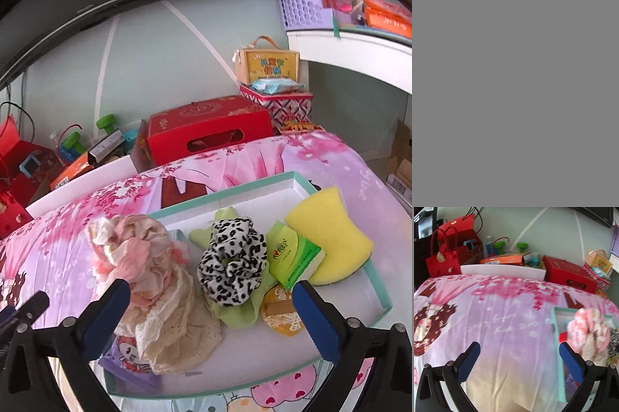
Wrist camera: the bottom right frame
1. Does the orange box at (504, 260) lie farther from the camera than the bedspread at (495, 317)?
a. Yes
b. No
a
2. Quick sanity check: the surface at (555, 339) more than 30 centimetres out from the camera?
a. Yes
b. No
b
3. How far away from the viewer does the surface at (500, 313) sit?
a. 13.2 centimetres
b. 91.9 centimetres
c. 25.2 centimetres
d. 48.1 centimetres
c
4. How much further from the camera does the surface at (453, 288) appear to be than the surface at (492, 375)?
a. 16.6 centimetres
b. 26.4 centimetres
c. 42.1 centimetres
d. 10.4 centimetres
a
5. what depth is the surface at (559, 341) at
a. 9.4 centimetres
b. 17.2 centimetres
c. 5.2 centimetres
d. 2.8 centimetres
b
